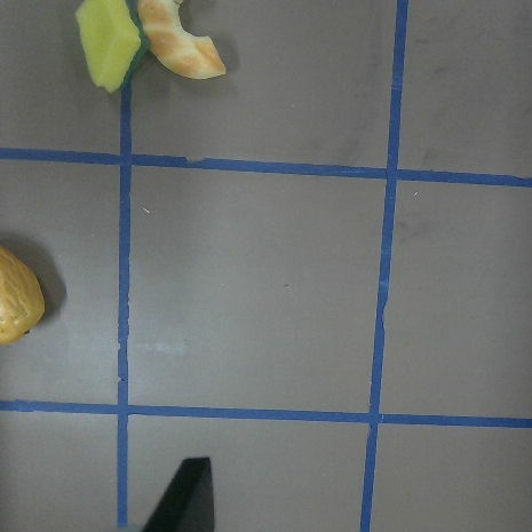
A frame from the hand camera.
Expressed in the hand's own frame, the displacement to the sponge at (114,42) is 19.4 cm left, 22.5 cm up and 30.2 cm forward.
